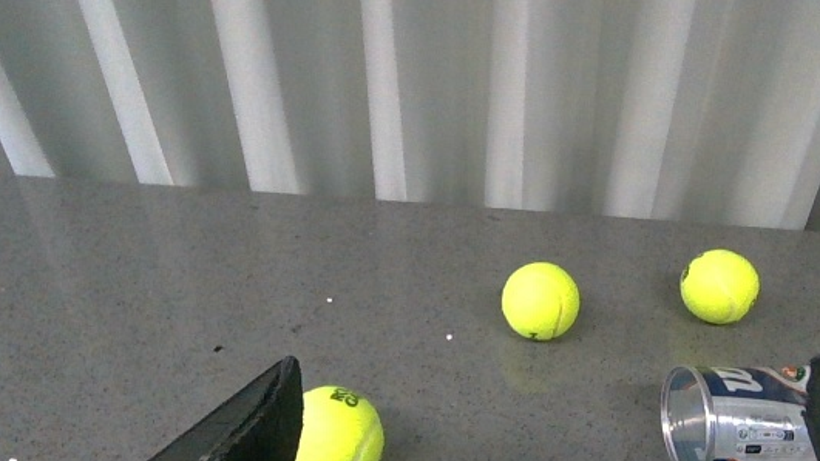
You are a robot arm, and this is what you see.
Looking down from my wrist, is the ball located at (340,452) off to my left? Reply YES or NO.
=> YES
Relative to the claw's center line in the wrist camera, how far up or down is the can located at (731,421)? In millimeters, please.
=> down by 218mm
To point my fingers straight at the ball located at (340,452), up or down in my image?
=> down
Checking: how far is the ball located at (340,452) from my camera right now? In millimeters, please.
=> 367mm
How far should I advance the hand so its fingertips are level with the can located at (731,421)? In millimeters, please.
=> 207mm
